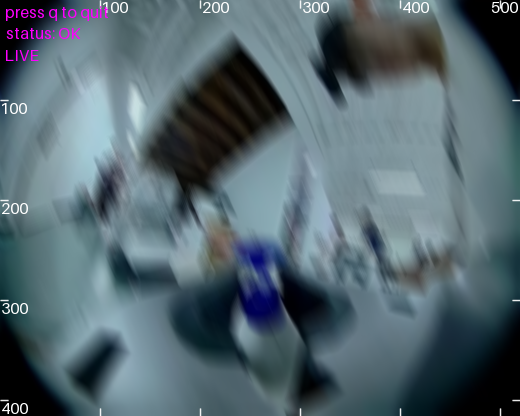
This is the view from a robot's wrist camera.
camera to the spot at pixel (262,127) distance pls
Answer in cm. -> It's roughly 165.8 cm from the lens.
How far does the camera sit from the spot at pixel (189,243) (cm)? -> Approximately 96.2 cm.
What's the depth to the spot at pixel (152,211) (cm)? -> Close to 96.7 cm.
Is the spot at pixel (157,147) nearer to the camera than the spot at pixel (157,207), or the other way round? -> Should be the spot at pixel (157,207).
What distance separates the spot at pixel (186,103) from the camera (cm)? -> Somewhere near 113.2 cm.
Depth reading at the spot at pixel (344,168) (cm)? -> It's 254.8 cm away.
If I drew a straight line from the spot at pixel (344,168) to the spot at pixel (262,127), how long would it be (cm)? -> About 219.7 cm.
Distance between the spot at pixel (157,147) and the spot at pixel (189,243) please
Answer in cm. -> About 165.1 cm apart.
